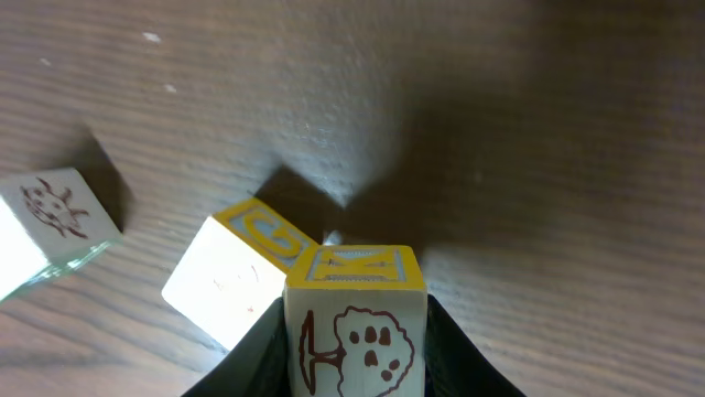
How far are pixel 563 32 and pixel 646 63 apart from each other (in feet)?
0.08

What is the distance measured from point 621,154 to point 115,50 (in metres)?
0.17

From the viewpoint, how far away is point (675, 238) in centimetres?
10.4

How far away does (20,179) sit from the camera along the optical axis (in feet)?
0.37

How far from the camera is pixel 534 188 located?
0.355 ft

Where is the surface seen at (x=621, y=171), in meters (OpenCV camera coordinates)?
(0.080, -0.007, 0.104)

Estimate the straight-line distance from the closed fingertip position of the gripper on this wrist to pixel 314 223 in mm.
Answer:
39

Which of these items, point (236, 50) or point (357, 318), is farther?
point (236, 50)

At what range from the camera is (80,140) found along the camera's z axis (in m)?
0.13

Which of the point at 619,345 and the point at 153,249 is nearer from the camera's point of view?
the point at 619,345

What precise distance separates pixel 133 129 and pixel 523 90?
0.13 meters

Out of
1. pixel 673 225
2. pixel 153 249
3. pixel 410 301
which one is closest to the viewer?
pixel 410 301

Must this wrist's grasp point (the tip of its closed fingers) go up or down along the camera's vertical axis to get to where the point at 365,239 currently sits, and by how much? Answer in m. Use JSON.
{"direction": "up", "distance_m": 0.021}

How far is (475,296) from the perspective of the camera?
11.7cm

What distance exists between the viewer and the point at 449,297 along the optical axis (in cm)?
11.8

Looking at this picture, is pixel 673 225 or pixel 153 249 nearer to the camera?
pixel 673 225

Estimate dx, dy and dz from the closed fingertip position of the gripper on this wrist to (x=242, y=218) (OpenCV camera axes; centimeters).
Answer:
(-3.3, -2.8, 1.5)

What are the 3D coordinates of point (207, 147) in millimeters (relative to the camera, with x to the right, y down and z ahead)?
(-49, -17, 123)

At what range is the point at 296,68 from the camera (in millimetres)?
113

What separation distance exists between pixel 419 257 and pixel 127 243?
109 millimetres

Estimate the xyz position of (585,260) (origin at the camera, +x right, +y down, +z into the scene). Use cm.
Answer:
(7.3, 2.0, 10.9)

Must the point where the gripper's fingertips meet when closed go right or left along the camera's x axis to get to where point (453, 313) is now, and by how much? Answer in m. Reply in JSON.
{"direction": "right", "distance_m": 0.035}

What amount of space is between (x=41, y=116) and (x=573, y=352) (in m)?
0.20

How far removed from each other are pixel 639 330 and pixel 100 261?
191 millimetres

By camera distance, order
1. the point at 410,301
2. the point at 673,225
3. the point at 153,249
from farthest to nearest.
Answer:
the point at 153,249 > the point at 673,225 > the point at 410,301

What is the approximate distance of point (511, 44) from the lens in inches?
4.03

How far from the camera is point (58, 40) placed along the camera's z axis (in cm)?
12.5
